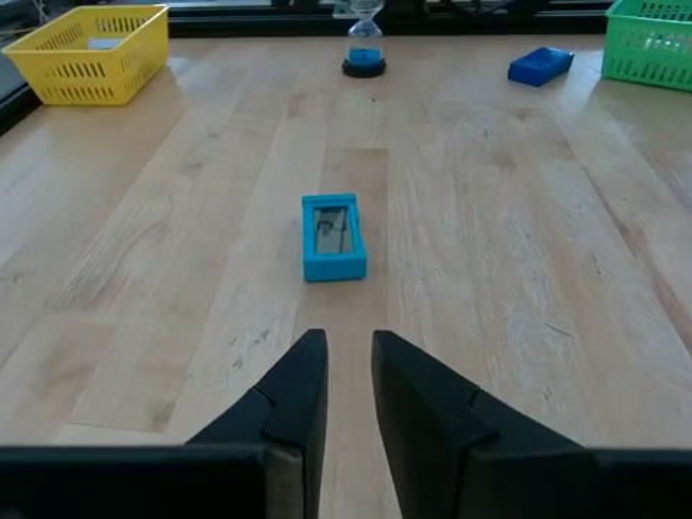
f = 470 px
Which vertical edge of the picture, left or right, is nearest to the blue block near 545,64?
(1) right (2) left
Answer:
1
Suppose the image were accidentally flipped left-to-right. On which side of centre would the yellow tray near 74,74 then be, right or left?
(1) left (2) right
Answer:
2
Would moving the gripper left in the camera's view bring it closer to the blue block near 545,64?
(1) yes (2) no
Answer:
2
